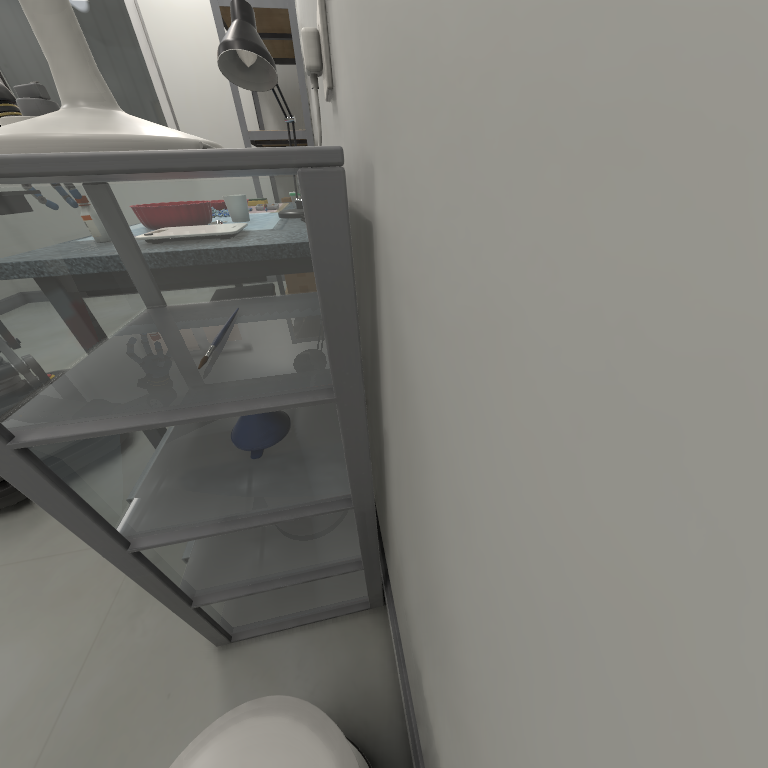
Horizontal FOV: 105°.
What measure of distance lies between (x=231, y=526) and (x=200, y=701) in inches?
19.17

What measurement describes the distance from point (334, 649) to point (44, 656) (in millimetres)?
659

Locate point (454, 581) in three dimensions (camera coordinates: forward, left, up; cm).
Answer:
(15.4, -3.7, -10.4)

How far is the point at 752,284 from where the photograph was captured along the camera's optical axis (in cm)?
3.0

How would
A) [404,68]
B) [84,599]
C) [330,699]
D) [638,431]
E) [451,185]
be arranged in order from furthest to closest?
1. [84,599]
2. [330,699]
3. [404,68]
4. [451,185]
5. [638,431]

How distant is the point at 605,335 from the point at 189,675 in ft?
3.194

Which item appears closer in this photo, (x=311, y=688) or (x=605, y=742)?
(x=605, y=742)

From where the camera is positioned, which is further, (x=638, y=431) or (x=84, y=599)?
(x=84, y=599)

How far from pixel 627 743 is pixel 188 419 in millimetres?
361

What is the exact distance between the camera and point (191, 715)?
580 millimetres

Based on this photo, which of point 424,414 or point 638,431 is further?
point 424,414

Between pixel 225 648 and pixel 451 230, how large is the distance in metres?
0.943

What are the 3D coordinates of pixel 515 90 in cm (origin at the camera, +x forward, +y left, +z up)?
(6.0, -2.7, 6.1)

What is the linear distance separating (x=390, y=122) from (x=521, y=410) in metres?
0.168

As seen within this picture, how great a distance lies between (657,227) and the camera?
0.038 metres

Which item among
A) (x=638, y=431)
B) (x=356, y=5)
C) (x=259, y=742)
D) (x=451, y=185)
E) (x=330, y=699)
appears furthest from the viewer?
(x=330, y=699)

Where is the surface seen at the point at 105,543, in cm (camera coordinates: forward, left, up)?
(39.5, 37.7, -21.6)

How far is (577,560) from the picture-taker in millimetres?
61

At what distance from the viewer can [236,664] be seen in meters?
0.640

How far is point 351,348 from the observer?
0.979 ft

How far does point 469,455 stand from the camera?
0.362ft

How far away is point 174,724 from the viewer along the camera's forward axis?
57.2cm

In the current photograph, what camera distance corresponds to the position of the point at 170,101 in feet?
7.391
